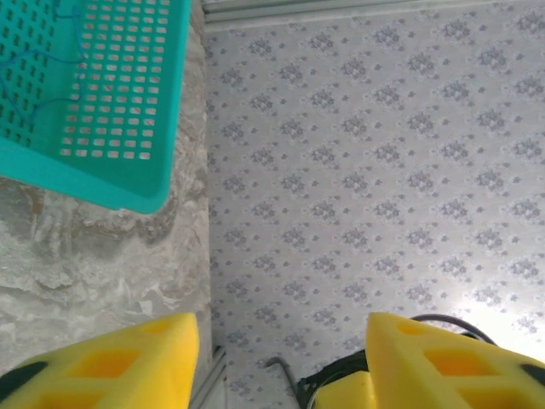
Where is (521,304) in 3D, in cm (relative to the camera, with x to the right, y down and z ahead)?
(48.3, 19.6, 65.1)

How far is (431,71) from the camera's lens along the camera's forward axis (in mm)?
654

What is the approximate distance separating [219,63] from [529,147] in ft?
2.12

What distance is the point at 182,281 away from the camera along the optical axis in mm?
549

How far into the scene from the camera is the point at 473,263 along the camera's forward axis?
2.173 feet

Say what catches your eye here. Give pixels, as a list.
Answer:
- thin blue wire (46, 55)

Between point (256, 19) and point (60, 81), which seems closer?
point (60, 81)

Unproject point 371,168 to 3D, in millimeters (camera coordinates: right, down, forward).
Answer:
(195, -75, 685)

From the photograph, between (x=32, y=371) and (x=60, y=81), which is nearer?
(x=32, y=371)

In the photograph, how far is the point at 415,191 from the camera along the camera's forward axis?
26.50 inches

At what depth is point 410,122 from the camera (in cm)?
66.6

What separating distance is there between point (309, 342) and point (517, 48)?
28.17 inches

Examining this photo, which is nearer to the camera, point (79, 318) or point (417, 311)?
point (79, 318)

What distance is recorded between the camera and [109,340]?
0.241 feet

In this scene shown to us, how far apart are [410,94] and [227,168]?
16.02 inches

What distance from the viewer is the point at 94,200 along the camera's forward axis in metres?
0.20

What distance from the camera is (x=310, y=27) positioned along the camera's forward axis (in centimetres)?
68.8

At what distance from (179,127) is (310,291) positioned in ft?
1.41
